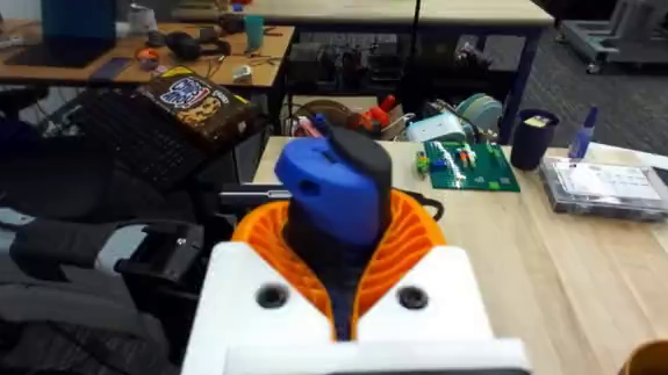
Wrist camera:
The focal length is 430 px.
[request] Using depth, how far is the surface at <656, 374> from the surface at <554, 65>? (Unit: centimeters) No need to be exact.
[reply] 358 cm
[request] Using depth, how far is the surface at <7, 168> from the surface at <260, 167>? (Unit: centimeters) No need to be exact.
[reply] 122 cm
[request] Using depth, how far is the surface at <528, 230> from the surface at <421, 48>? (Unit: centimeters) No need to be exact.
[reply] 202 cm
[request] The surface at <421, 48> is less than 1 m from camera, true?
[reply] no
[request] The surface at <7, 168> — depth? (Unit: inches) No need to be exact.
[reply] 59 in
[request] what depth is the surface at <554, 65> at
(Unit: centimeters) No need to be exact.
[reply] 349 cm
